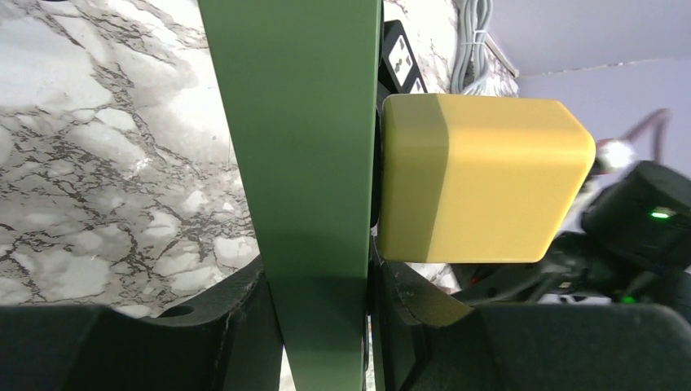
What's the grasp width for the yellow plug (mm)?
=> 44 mm
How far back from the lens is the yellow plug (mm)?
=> 72 mm
